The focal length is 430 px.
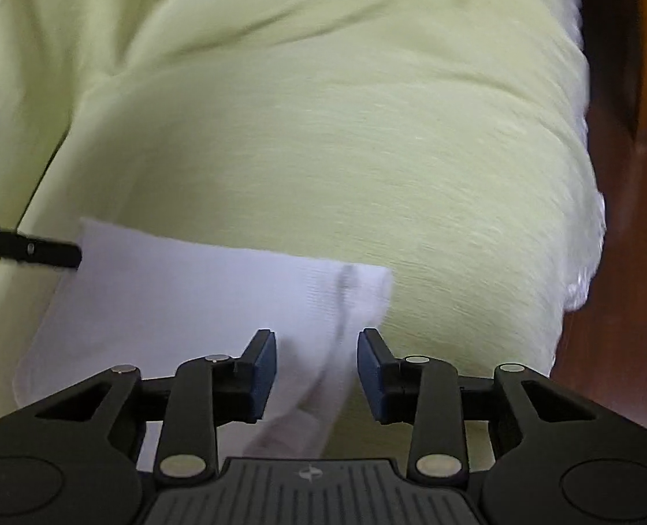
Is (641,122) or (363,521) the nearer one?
(363,521)

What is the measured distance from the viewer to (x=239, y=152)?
29.8 centimetres

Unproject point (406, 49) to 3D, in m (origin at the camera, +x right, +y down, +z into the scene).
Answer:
(0.061, -0.152, 0.277)

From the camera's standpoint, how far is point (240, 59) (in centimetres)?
37.5

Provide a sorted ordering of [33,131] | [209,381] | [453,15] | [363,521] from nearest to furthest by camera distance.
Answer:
1. [363,521]
2. [209,381]
3. [453,15]
4. [33,131]

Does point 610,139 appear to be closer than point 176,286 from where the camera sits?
No

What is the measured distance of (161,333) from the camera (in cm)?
23.6

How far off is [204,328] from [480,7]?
30.9 cm

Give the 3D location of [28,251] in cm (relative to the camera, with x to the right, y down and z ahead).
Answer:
(-22.1, -0.6, 26.7)

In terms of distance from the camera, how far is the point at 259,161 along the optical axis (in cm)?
28.2

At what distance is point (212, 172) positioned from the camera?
0.991 ft

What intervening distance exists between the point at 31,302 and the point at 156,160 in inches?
8.08

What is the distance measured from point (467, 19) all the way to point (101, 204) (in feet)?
1.192

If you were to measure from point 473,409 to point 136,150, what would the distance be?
39.8cm

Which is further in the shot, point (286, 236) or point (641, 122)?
point (641, 122)

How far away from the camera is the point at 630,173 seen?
57.0 centimetres

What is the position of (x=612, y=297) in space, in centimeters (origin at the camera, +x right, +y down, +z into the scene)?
(44.3, 5.8, 54.7)

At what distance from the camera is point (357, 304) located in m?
0.188

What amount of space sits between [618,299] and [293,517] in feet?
2.198

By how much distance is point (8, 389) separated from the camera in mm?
327

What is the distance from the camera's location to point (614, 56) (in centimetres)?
61.8

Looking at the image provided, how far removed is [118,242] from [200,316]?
0.372 ft

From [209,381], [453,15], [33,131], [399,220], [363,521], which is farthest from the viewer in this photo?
[33,131]
